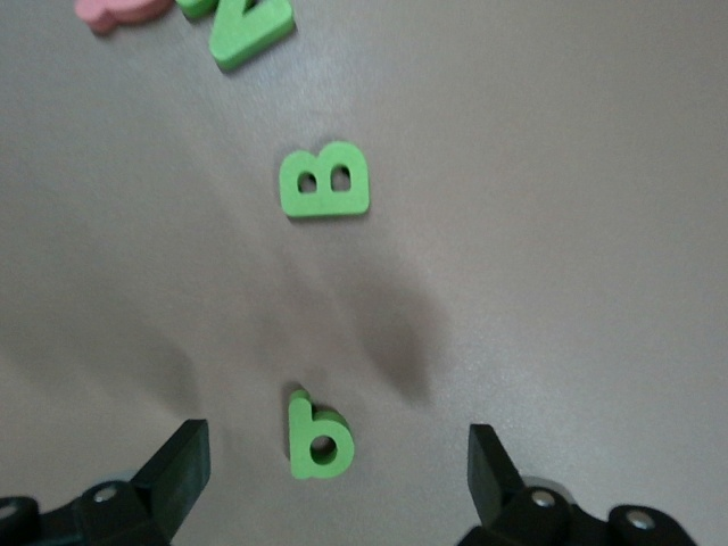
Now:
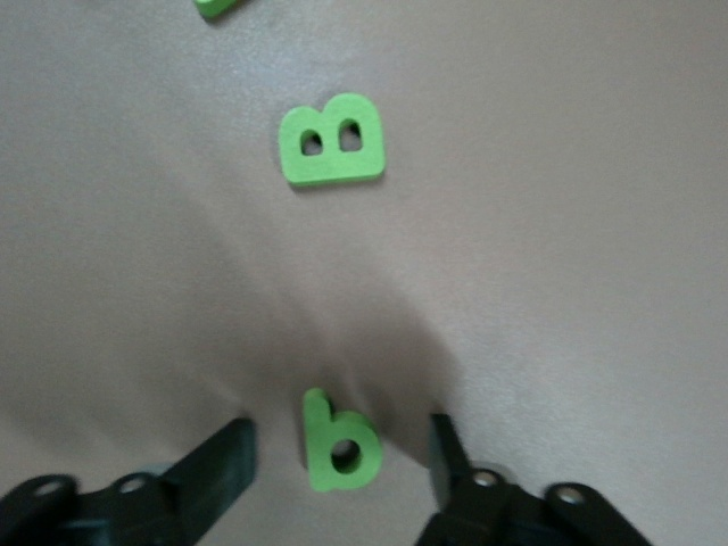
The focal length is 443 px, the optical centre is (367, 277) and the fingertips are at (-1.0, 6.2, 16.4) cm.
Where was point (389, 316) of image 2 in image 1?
[367, 331]
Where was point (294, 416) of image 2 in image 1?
[280, 411]
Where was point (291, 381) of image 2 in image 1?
[279, 381]
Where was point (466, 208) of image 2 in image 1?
[440, 243]
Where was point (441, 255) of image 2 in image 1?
[416, 281]
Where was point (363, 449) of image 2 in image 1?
[338, 445]
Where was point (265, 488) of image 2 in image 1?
[252, 473]
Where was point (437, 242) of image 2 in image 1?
[412, 271]
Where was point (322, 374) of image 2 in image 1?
[305, 376]
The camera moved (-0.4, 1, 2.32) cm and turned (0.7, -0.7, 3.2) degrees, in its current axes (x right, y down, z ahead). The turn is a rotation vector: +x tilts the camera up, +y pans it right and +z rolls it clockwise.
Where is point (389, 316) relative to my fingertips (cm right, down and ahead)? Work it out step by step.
Same point in image 1: (367, 331)
Lens distortion: small
Without the rotation = (367, 331) rotated by (-0.7, 0.7, -3.2) degrees = (376, 336)
Disparity in y = 336 − 316 = 20 px
Pixels from centre = 336 − 277 = 59 px
Depth = (focal length × move down − pixels from centre × move ahead) ÷ disparity = (443 × 1 − 59 × 2.32) ÷ 20 = (443 − 136.88) ÷ 20 = 306.12 ÷ 20 = 15.3 cm
Right of the camera = (x − centre x) × depth ÷ focal length = (389 − 367) × 15.3 ÷ 443 = 0.8 cm
Down from the camera = (y − centre y) × depth ÷ focal length = (316 − 277) × 15.3 ÷ 443 = 1.3 cm
From the fingertips = (right, down, depth) − fingertips = (0.8, 1.3, 15.3) − (-1.0, 6.2, 16.4) = (1.8, -4.9, -1.1) cm
If I closed now, would that point be between the fingertips? no
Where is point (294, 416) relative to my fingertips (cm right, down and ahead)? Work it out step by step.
Same point in image 1: (280, 411)
Lens distortion: small
Without the rotation = (280, 411) rotated by (-0.7, 0.7, -3.2) degrees = (293, 421)
Disparity in y = 421 − 416 = 5 px, too small to triangulate
Depth by eye ≈ 14.7 cm
Right of the camera = (x − centre x) × depth ÷ focal length = (294 − 367) × 14.7 ÷ 443 = -2.4 cm
Down from the camera = (y − centre y) × depth ÷ focal length = (416 − 277) × 14.7 ÷ 443 = 4.6 cm
From the fingertips = (right, down, depth) − fingertips = (-2.4, 4.6, 14.7) − (-1.0, 6.2, 16.4) = (-1.4, -1.6, -1.7) cm
If I closed now, would that point be between the fingertips? maybe
